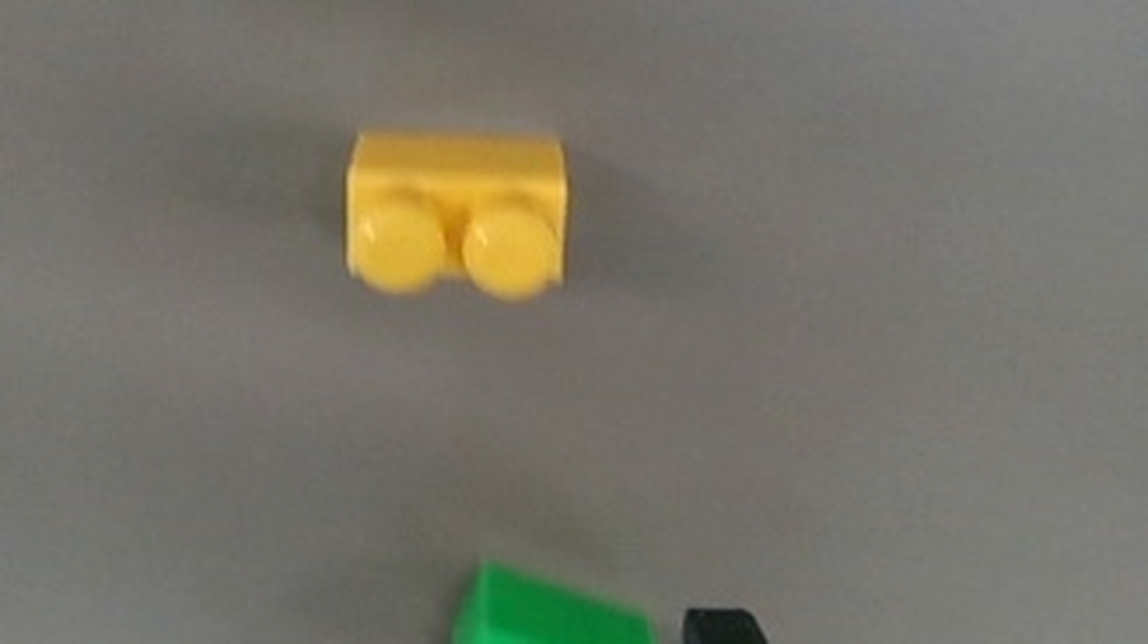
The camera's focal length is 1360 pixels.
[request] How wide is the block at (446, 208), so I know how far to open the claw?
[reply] around 0.062 metres
